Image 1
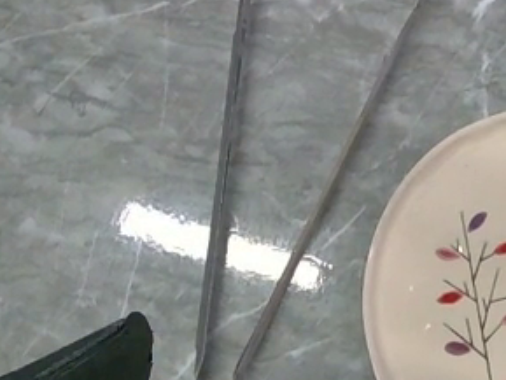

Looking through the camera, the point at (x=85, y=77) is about 15.0 inches away.
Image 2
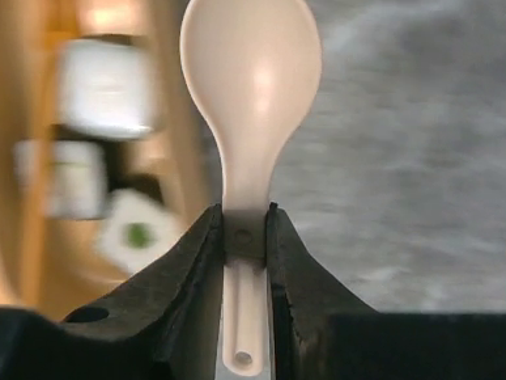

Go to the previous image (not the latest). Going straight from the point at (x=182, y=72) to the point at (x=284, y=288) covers 4.9 inches.
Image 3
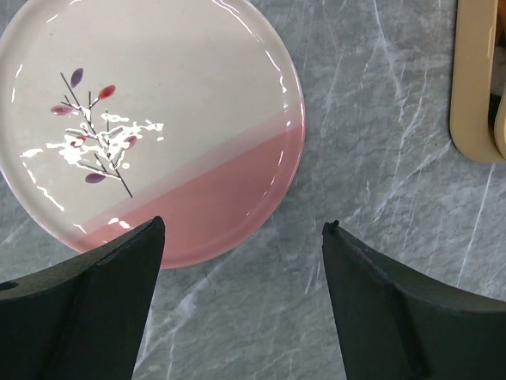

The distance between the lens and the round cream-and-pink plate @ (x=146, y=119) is 9.3 inches.
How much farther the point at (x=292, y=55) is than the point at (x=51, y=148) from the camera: 1.6 inches.
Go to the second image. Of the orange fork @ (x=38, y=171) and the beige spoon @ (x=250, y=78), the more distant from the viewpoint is the orange fork.
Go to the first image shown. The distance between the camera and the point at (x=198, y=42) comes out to 15.0 inches.
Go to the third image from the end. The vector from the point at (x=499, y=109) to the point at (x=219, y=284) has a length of 7.0 inches.
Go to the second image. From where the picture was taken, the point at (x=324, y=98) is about 9.2 inches away.
